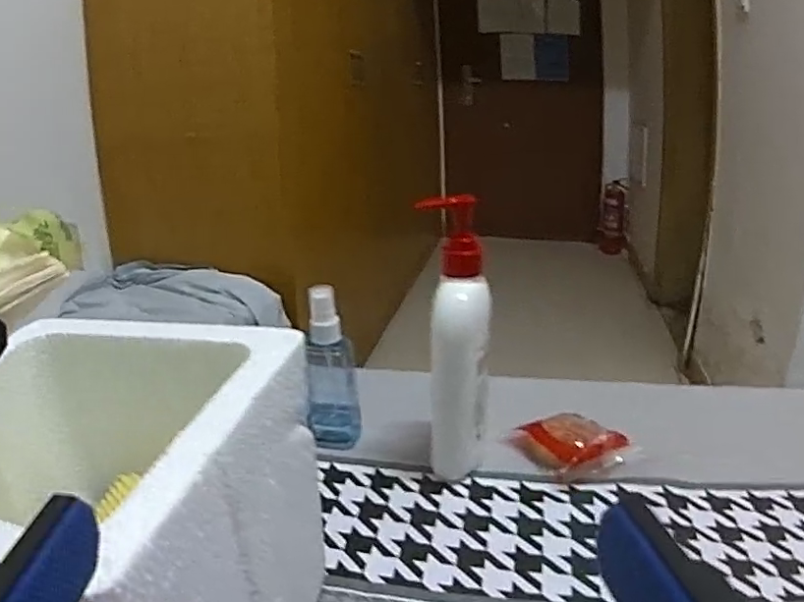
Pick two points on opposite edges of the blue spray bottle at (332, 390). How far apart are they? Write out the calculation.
Real size ≈ 13.2 cm
Opposite edges: (331, 286), (334, 448)
Apparent size = sqrt((334 - 331)^2 + (448 - 286)^2) = 162 px
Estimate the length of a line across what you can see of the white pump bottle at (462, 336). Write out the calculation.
Real size ≈ 4.1 cm
Opposite edges: (430, 338), (491, 335)
Apparent size = sqrt((491 - 430)^2 + (338 - 335)^2) = 61 px
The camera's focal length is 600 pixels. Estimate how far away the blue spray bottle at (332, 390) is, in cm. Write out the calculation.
Distance from the camera = focal length * real size / apparent size = 600 * 13.2 / 162 = 48.9 cm
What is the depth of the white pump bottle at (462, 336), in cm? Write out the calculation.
Distance from the camera = focal length * real size / apparent size = 600 * 4.1 / 61 = 40.3 cm
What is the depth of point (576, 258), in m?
3.429
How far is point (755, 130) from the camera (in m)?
1.342
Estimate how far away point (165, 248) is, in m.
1.665
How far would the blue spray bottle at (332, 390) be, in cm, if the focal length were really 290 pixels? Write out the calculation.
Distance from the camera = focal length * real size / apparent size = 290 * 13.2 / 162 = 23.6 cm
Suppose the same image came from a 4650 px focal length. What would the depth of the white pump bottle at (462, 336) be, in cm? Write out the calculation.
Distance from the camera = focal length * real size / apparent size = 4650 * 4.1 / 61 = 312.5 cm
